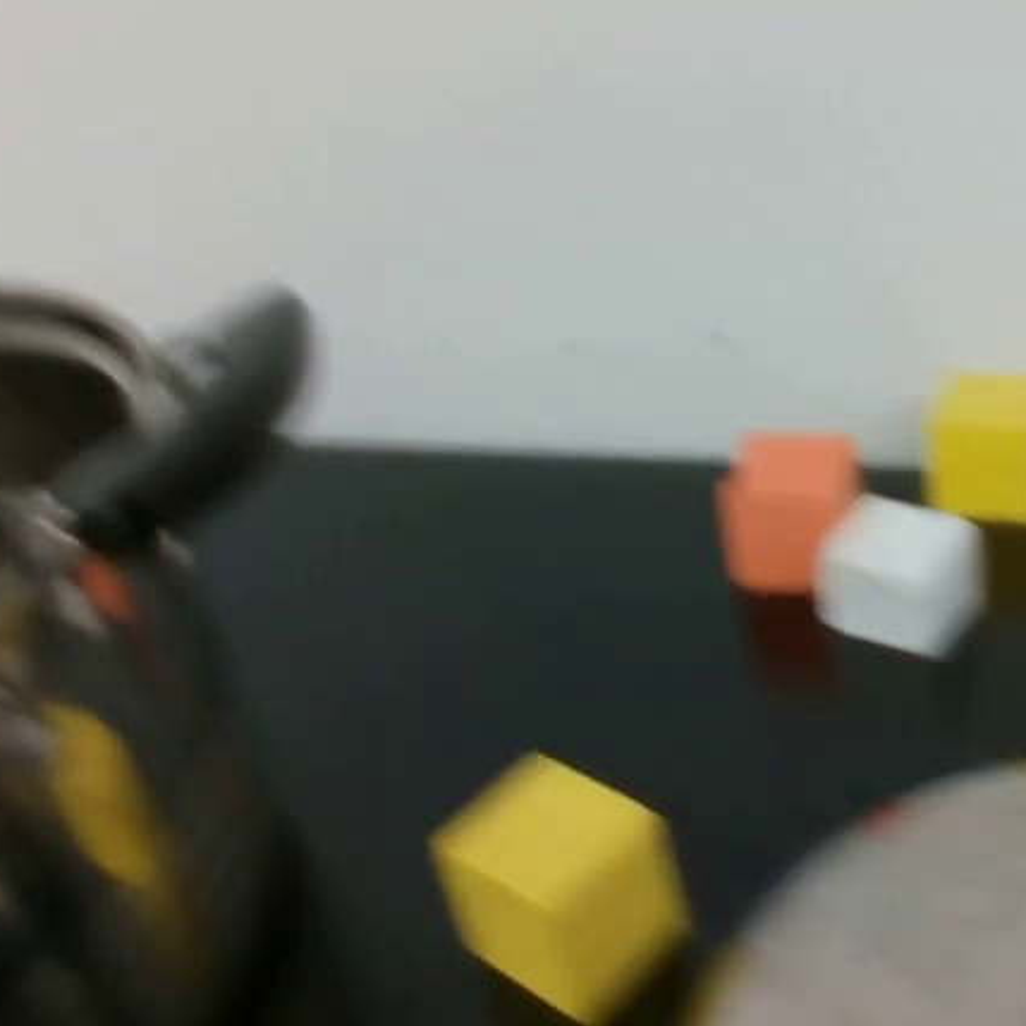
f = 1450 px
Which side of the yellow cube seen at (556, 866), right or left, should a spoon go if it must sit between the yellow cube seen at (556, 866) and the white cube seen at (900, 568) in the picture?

Right

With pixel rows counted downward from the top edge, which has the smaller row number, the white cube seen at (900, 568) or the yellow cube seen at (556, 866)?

The white cube

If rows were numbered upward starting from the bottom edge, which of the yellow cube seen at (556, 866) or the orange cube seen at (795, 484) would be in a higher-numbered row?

The orange cube

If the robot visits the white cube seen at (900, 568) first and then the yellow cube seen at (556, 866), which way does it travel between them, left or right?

Left

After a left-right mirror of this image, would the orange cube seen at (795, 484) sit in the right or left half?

Left

